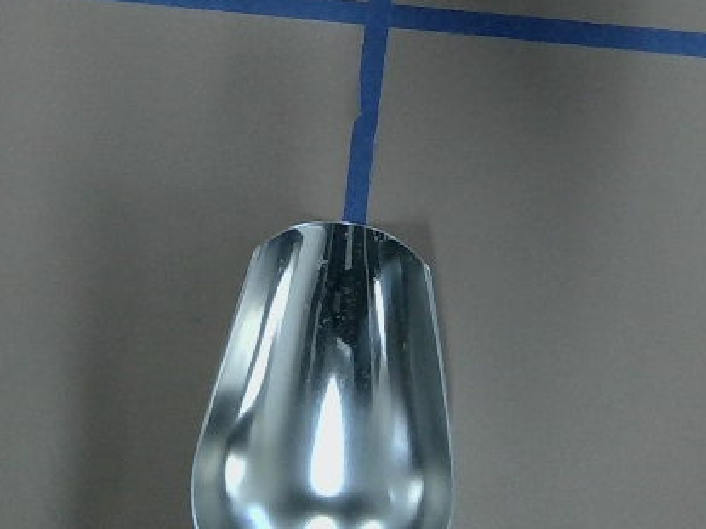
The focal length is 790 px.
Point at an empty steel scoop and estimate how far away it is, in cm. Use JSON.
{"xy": [329, 412], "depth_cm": 30.4}
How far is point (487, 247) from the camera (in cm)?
33.2
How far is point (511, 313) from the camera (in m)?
0.330
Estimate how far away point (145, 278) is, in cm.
34.2
